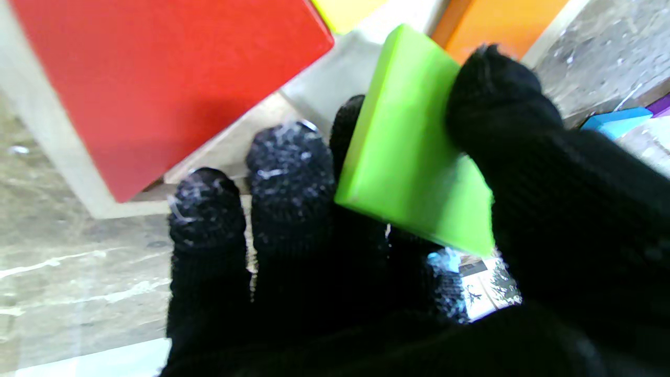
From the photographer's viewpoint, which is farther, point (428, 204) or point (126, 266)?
point (126, 266)

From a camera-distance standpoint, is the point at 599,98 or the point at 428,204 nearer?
the point at 428,204

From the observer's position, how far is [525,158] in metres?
0.058

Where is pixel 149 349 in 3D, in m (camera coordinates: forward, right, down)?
(0.305, -0.201, 0.177)

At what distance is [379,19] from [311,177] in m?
0.055

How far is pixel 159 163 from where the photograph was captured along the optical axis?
0.328ft

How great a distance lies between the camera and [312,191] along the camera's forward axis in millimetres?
77

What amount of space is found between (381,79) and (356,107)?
0.016 metres

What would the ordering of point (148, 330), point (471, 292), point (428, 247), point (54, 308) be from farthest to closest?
point (471, 292), point (148, 330), point (54, 308), point (428, 247)

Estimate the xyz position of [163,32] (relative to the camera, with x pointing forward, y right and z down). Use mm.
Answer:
(69, -42, -37)

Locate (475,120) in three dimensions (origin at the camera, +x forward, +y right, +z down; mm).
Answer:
(72, 35, -16)

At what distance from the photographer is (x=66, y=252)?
0.150m

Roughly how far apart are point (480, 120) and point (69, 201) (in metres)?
0.161

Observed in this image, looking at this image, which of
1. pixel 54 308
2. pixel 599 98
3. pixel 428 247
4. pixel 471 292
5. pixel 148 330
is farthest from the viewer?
pixel 471 292

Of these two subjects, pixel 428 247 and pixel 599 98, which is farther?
pixel 599 98

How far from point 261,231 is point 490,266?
501 millimetres

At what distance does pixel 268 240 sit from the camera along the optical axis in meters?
0.079

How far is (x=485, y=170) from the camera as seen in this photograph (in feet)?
0.226

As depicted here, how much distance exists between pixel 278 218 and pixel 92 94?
2.39 inches

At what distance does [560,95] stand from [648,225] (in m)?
0.140

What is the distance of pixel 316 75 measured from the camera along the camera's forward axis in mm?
99

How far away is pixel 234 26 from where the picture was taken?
0.234ft

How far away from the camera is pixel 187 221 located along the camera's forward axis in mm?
86
